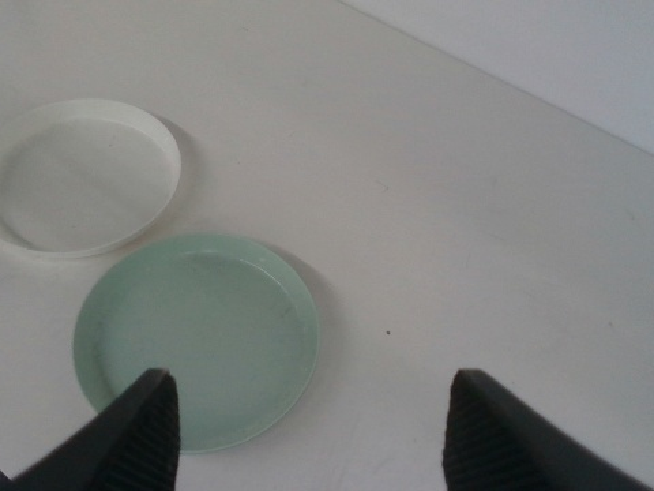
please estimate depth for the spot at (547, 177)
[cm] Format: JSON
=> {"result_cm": 61.1}
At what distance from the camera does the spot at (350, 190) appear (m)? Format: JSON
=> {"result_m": 0.579}
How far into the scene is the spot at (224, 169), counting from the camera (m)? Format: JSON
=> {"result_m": 0.582}
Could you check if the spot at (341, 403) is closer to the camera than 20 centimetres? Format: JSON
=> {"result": false}
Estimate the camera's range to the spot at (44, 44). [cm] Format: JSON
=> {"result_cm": 67.1}
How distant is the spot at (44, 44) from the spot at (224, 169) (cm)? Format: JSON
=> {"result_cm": 28.2}
